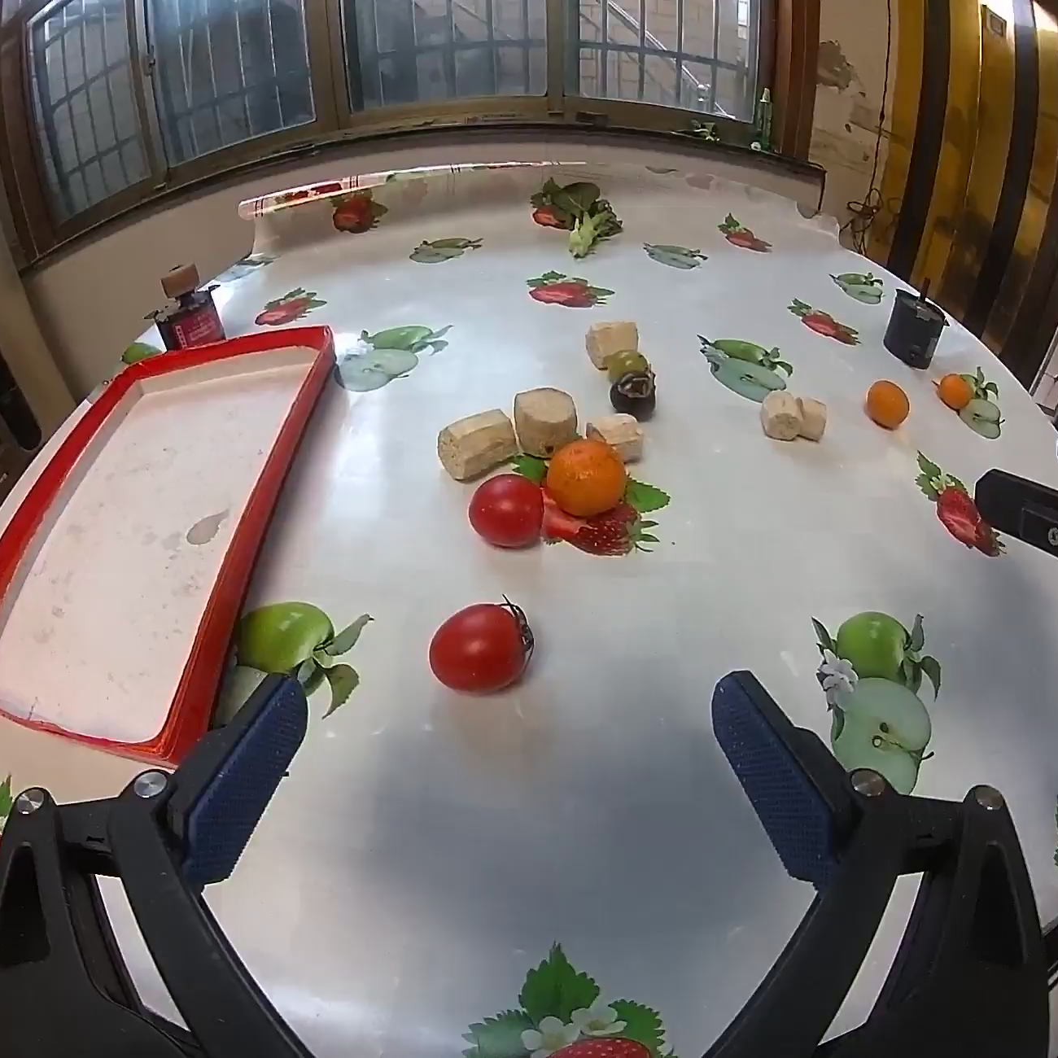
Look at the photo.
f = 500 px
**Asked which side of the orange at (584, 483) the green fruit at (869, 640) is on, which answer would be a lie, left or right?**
Left

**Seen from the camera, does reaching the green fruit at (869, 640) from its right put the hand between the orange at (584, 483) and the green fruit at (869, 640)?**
No

